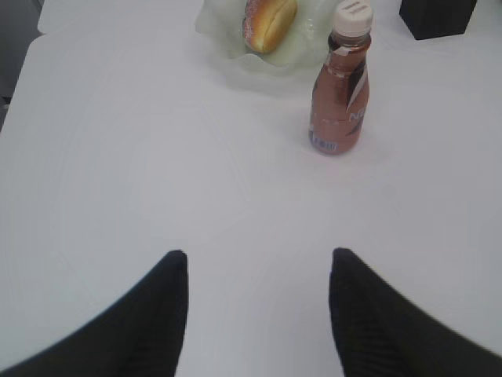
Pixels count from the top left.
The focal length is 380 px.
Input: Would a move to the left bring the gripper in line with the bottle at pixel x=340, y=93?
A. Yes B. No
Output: B
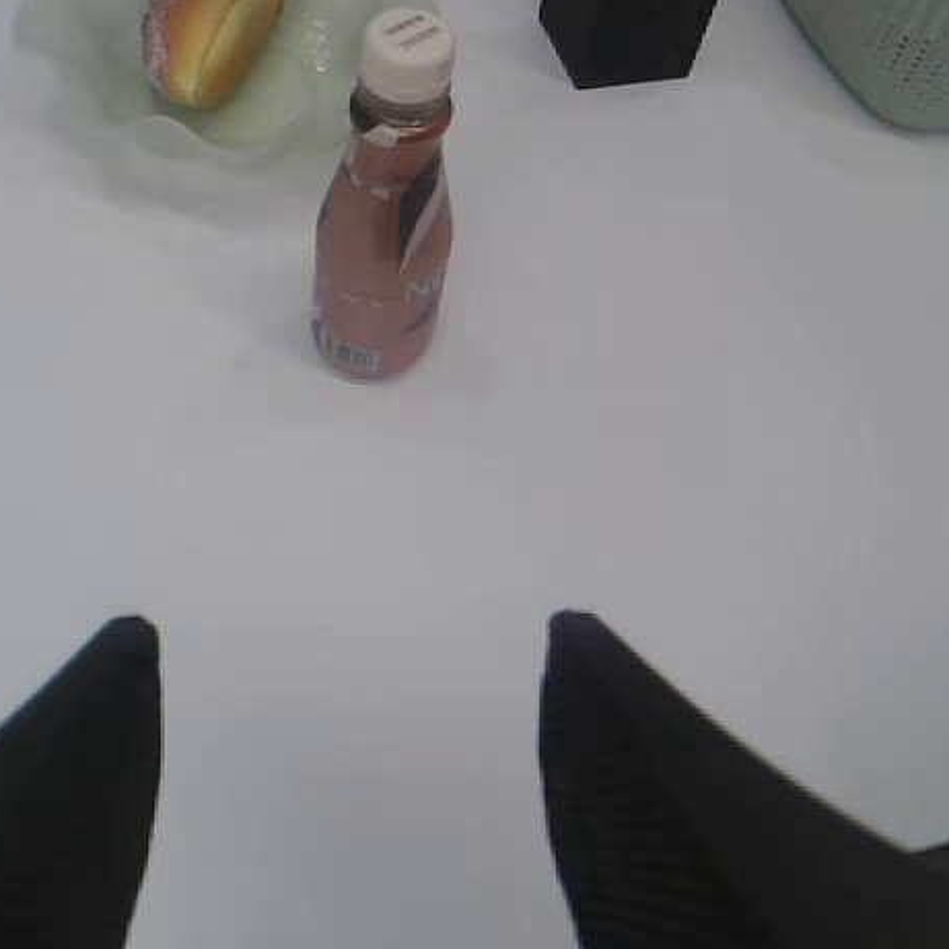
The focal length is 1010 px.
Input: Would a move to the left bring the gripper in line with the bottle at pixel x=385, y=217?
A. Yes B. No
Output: B
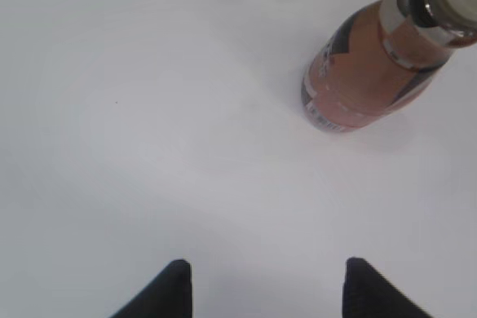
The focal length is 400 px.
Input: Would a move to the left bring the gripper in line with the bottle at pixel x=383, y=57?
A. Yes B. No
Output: B
